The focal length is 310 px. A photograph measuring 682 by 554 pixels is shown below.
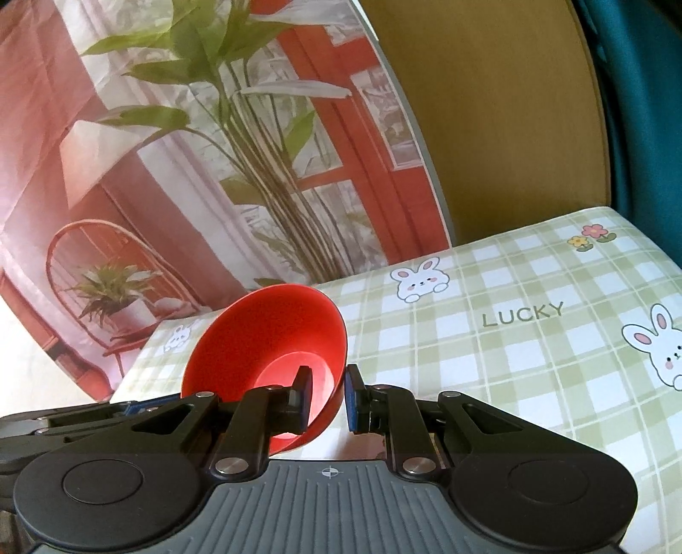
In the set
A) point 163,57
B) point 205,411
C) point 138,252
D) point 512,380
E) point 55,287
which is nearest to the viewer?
point 205,411

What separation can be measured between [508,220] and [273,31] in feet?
1.43

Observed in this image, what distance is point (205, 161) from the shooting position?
0.43 m

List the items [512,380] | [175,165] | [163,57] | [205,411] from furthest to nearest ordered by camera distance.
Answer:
[175,165] > [163,57] > [512,380] > [205,411]

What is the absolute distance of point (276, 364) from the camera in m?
0.20

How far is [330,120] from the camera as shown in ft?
1.25

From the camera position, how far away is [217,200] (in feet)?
1.58

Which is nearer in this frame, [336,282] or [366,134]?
[366,134]

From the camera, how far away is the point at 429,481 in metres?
0.05

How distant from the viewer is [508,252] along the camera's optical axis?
371mm

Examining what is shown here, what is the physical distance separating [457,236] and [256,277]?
364 millimetres

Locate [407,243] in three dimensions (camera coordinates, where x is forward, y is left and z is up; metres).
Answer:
(0.482, -0.125, 0.085)

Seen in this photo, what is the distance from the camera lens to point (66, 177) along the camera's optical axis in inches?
16.73

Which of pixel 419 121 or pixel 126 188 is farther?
pixel 126 188

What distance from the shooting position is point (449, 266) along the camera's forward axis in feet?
1.34

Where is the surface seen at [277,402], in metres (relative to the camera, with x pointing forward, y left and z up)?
(0.097, 0.016, -0.033)

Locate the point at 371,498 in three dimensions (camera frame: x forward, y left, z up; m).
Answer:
(0.049, -0.008, -0.036)

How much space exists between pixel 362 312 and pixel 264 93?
12.65 inches

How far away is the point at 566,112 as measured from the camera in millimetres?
294

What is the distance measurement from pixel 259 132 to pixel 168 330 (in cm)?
45.8

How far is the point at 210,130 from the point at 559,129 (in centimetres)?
50.6

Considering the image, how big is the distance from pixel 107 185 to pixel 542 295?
67.7cm

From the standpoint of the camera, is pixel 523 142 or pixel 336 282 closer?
pixel 523 142
